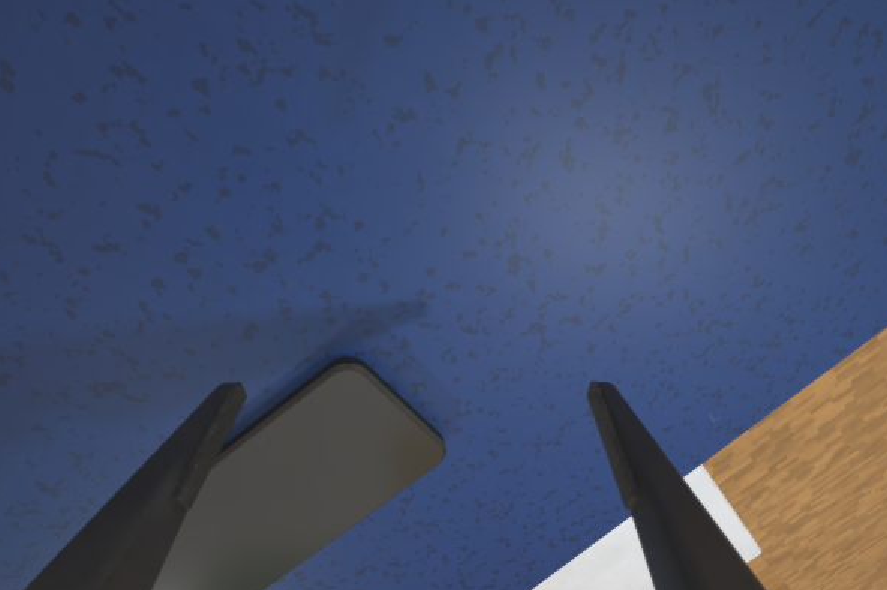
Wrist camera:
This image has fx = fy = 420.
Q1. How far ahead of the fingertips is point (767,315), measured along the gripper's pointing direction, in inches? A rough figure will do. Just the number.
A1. 3

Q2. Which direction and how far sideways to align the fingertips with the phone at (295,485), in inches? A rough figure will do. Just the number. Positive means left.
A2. +2

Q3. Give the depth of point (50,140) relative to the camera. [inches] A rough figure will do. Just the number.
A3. 4

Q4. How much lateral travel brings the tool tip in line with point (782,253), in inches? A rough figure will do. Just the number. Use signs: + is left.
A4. -6

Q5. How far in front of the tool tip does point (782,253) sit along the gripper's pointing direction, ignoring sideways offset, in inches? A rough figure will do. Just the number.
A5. 3

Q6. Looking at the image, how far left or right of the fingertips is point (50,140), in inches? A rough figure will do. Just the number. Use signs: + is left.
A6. +4

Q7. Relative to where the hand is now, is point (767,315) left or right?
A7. right

